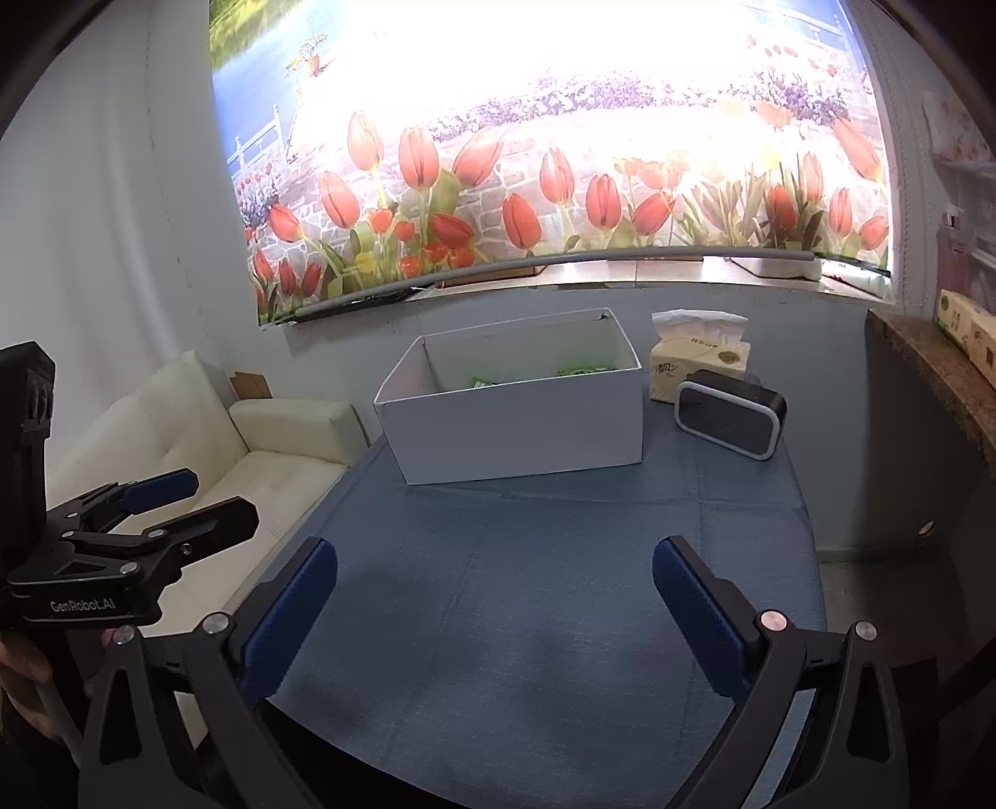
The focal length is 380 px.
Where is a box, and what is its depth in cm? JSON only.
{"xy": [537, 422], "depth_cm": 39.6}
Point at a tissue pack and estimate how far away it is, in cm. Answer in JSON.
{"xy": [696, 341], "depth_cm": 44.9}
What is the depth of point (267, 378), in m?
1.14
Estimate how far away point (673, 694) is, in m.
0.20
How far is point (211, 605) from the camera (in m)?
0.63
